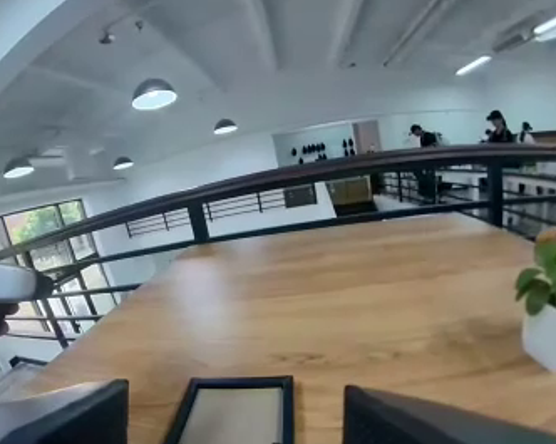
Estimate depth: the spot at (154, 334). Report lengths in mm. 345 mm
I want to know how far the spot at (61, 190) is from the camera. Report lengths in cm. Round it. 425 cm
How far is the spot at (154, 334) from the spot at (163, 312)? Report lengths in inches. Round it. 3 in
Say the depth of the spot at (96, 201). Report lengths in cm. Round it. 531 cm
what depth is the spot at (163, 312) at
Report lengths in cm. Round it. 42 cm
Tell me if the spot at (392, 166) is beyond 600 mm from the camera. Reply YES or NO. YES
